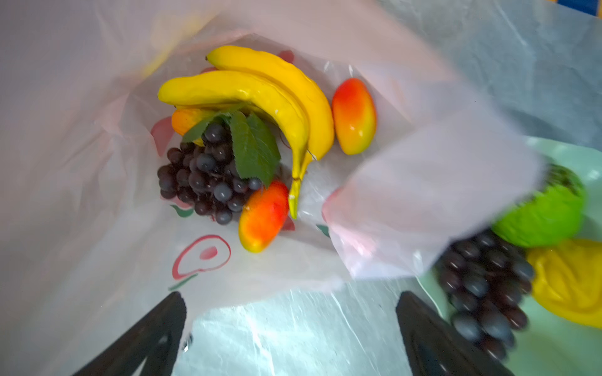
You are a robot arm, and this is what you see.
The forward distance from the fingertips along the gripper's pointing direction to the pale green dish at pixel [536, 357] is 5.1 cm.
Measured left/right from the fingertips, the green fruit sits 20.2 cm right.
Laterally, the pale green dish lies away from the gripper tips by 24.3 cm right.
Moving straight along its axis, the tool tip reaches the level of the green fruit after 7.4 cm.
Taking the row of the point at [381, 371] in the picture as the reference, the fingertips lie above it.
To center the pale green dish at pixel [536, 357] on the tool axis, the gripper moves 24.3 cm right and 15.3 cm down.
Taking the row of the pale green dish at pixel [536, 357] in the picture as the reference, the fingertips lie above it.
